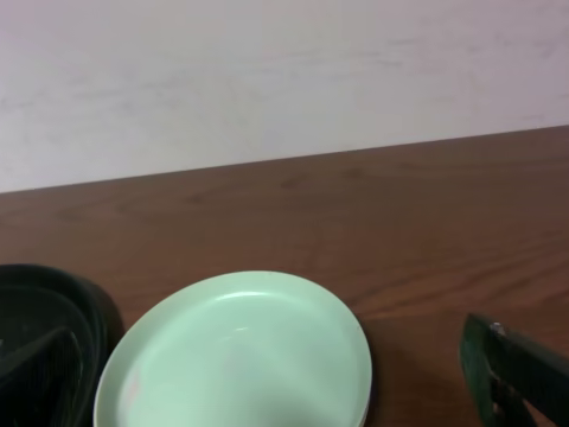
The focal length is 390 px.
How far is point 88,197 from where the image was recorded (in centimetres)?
58.3

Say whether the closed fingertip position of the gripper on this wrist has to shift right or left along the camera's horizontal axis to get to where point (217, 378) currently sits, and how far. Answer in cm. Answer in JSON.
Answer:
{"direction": "left", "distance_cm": 4.3}

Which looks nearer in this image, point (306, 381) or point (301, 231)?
point (306, 381)

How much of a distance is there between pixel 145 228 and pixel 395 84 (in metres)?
0.407

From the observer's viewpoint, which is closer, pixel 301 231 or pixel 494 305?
pixel 494 305

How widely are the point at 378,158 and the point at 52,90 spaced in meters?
0.497

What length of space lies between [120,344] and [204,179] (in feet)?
1.126

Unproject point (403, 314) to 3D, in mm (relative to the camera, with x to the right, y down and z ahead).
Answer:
(98, 84, 325)

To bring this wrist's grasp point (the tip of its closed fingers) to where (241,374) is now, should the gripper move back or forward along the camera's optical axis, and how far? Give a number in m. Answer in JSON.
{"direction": "forward", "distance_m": 0.189}

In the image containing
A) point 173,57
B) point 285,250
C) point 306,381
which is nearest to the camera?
point 306,381

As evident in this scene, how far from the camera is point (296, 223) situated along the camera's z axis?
46.2 centimetres

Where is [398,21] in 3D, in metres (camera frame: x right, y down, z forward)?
(0.154, -0.259, 0.527)

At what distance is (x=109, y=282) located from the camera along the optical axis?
398 millimetres

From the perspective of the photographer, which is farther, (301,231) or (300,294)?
(301,231)

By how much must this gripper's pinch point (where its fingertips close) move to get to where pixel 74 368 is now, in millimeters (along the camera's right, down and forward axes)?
(-46, 4, -3)

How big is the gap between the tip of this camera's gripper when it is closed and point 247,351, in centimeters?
22.0

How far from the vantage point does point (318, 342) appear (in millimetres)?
296

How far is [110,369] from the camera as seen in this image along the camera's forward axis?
273 millimetres

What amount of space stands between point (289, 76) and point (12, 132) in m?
0.440

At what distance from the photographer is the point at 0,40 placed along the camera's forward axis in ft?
1.662

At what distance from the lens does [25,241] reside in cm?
48.7

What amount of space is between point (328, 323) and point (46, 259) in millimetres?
356

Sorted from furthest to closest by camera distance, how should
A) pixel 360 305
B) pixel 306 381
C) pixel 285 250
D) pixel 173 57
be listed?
pixel 173 57 > pixel 285 250 > pixel 360 305 > pixel 306 381

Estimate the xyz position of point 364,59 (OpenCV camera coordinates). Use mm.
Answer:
(113, -217, 551)

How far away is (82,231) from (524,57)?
0.655 meters

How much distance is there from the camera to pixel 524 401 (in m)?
0.082

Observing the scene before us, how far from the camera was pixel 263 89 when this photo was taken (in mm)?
565
